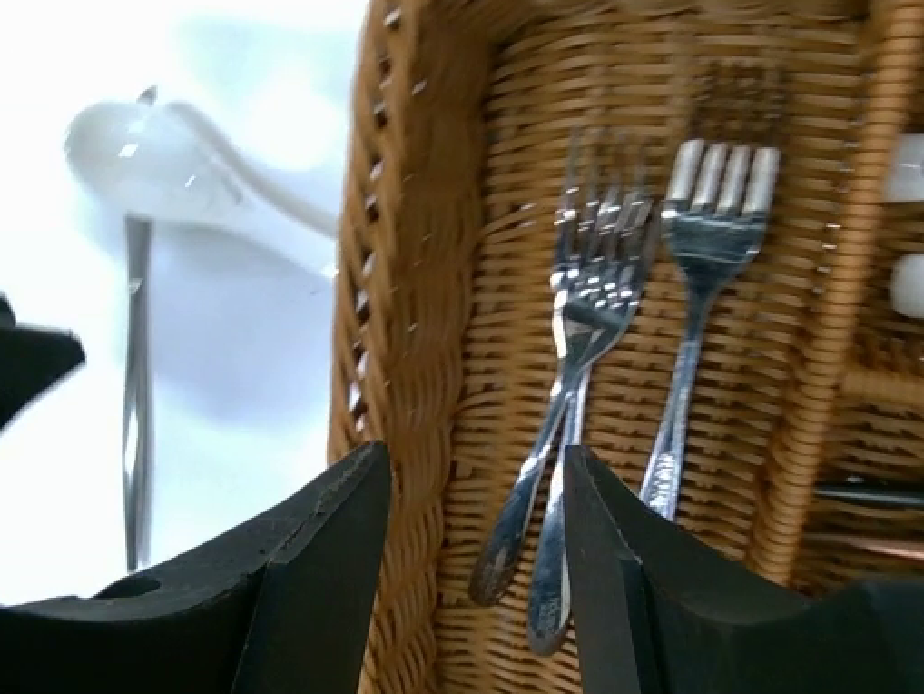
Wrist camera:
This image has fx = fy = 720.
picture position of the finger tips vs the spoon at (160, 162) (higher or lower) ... lower
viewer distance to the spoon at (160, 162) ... 265 mm
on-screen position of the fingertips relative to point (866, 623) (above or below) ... above
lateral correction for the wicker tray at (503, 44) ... 6 mm to the right
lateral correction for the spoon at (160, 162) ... 122 mm to the left
